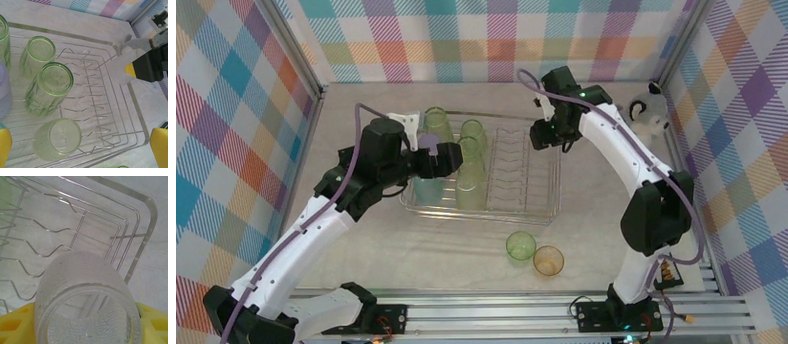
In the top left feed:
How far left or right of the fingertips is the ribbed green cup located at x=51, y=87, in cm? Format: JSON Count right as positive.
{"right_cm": -4.5}

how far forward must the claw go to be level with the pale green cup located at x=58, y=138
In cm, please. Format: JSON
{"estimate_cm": 8.8}

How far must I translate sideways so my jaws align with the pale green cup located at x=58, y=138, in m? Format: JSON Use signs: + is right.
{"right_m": -0.033}

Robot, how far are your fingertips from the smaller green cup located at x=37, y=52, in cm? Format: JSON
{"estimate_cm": 23.7}

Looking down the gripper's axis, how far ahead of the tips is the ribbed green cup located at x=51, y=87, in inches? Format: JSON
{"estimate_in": 5.0}

